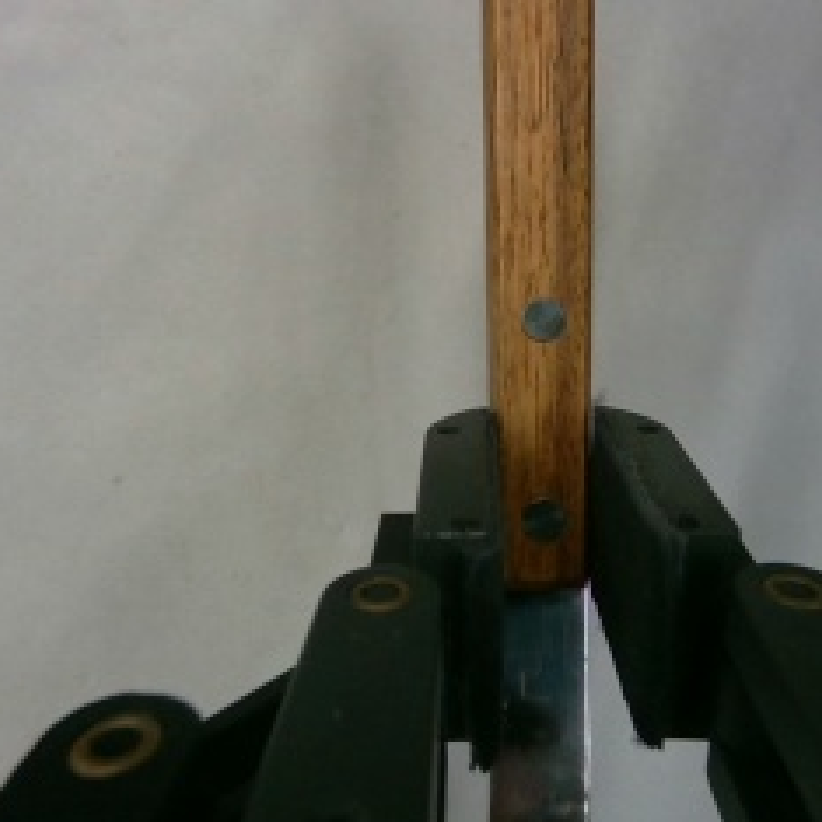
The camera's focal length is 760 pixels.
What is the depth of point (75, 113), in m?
0.152
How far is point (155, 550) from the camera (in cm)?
13.7
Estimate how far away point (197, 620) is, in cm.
13.6
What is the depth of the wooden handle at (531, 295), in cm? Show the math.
True size: about 1.1 cm
Edges: (491, 295), (589, 295)
Size in pixels = 589 - 491 = 98 px
Distance = focal length * true size / size in pixels = 760 * 1.1 / 98 = 8.5 cm
